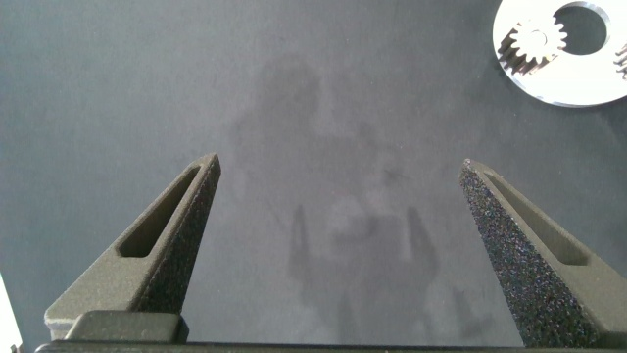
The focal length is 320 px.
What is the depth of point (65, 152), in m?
0.338
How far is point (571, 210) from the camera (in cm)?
26.7
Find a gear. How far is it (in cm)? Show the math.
Position in the image: (532, 44)
Endpoints: (518, 23), (544, 64)
Span in pixels = √((544 - 518)² + (64 - 23)²) = 49 px
Real span ≈ 4.0 cm
Distance from the camera = focal length · real span / span in pixels = 320 · 4.0 / 49 = 26.1 cm
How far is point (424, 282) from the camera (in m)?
0.279
